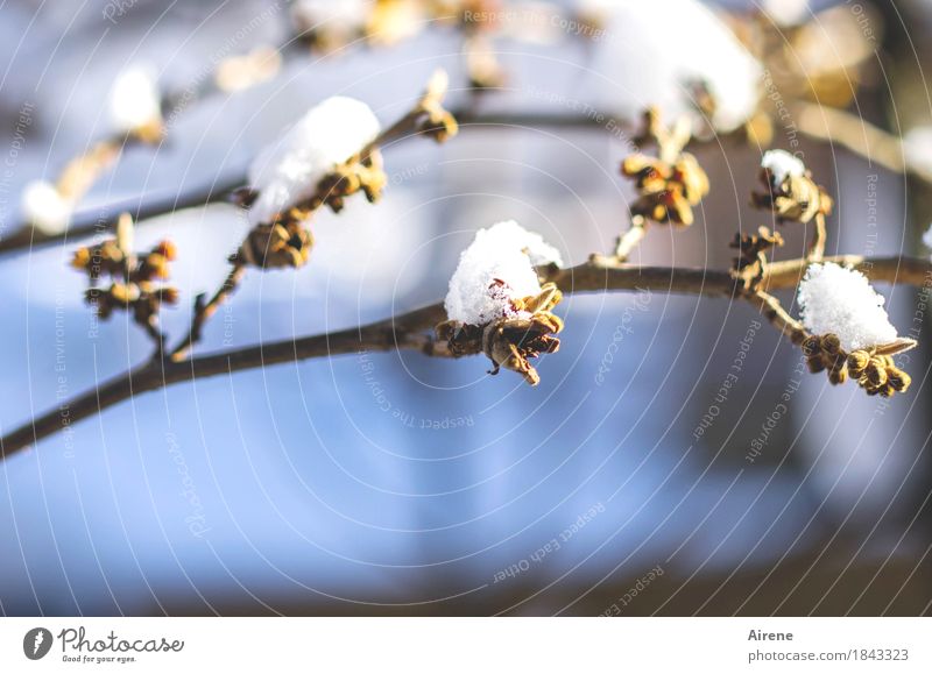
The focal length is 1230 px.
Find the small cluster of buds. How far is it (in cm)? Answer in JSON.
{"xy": [510, 334], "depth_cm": 17.5}
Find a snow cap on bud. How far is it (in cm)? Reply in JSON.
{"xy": [309, 154], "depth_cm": 20.2}
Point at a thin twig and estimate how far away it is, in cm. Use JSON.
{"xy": [207, 311], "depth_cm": 19.9}
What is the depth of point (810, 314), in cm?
20.0
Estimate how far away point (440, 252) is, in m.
0.251
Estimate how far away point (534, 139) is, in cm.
26.0
